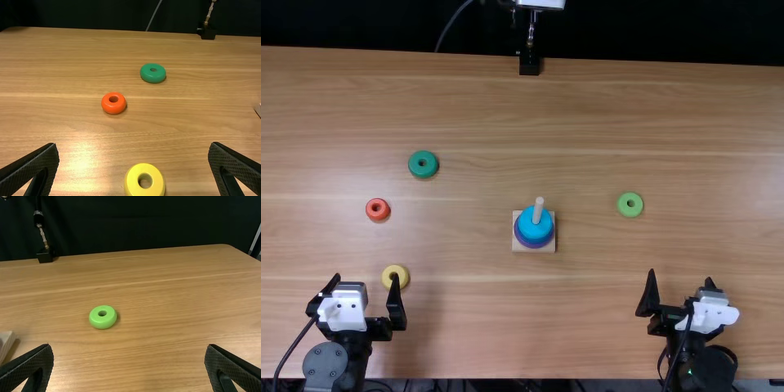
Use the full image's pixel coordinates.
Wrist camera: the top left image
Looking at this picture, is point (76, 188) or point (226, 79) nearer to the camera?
point (76, 188)

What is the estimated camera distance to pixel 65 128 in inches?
9.89

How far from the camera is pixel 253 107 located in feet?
1.01

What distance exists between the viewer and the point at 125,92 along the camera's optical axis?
1.056 feet

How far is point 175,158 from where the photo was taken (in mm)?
223

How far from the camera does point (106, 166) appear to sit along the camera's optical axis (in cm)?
21.0

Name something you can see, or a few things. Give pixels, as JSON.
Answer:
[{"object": "yellow ring", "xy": [134, 182]}]

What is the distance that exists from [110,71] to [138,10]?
0.31 metres

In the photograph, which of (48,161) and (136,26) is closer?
(48,161)

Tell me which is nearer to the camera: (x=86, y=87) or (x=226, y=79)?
(x=86, y=87)

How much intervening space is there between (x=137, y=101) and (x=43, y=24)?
19.68 inches

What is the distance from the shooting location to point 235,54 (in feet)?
1.56

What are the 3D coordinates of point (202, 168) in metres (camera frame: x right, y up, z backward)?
(0.096, -0.097, -0.214)

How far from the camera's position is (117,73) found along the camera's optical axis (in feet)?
1.22

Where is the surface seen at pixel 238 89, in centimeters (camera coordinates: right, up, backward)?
(23.5, 1.6, -34.8)

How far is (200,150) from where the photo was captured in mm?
234

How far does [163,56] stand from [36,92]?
321mm

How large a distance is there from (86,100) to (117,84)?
7.6 centimetres
